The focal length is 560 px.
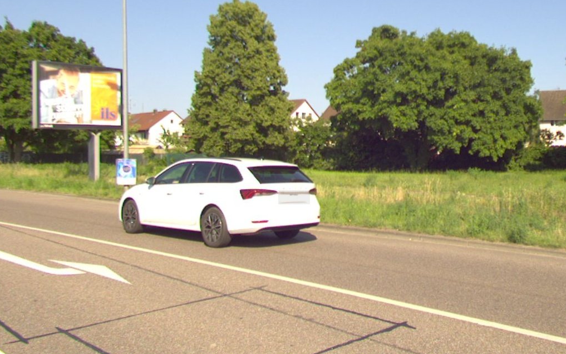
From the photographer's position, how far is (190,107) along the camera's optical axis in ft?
162

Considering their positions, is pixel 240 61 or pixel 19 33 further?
pixel 19 33

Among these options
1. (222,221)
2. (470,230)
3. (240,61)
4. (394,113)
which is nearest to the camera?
(222,221)

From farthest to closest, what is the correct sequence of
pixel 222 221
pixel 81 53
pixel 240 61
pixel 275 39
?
pixel 81 53 → pixel 275 39 → pixel 240 61 → pixel 222 221

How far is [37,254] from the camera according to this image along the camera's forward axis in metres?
9.14

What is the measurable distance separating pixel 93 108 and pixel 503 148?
24250mm

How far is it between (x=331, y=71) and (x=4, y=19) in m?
41.7

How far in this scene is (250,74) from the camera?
48008 millimetres

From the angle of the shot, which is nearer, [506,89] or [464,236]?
[464,236]

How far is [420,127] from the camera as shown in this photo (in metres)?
41.4

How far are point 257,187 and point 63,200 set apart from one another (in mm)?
14575

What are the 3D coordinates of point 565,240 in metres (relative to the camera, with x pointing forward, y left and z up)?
(8.51, -4.56, -1.01)

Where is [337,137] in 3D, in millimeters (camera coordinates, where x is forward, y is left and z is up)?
(50899, -5099, 3525)

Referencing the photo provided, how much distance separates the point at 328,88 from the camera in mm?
40378

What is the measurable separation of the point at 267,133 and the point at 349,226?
4097 centimetres

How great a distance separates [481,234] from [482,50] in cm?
3029

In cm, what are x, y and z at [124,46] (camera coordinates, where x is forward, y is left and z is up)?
(2045, 554, 452)

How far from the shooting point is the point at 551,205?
11.6m

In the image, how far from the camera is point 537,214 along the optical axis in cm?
1071

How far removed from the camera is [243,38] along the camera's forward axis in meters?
48.4

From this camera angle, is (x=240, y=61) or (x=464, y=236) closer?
(x=464, y=236)

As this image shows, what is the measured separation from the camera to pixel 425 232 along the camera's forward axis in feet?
32.9

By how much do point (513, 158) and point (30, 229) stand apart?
129 ft
